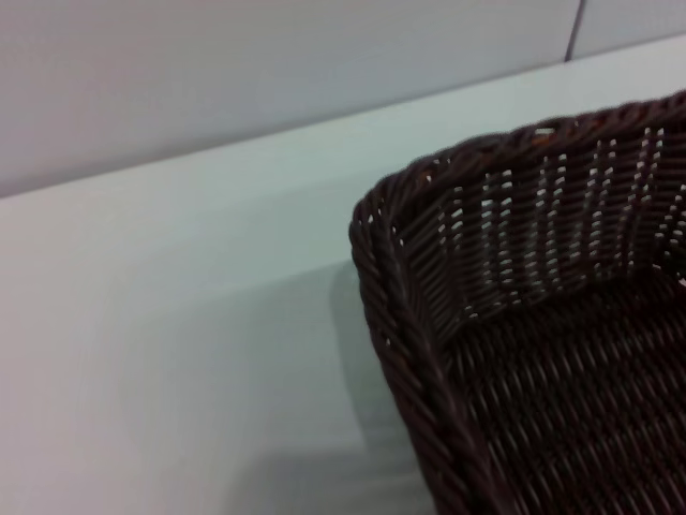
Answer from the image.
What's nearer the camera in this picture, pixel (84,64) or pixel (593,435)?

Pixel (593,435).

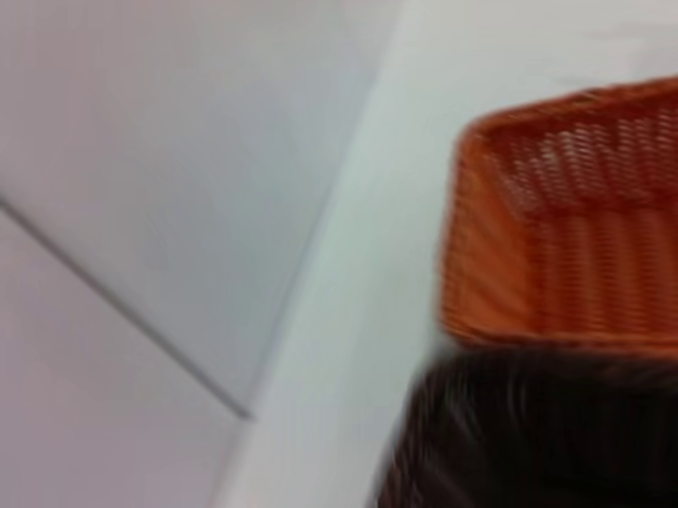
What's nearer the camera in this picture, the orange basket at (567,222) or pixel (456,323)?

Pixel (456,323).

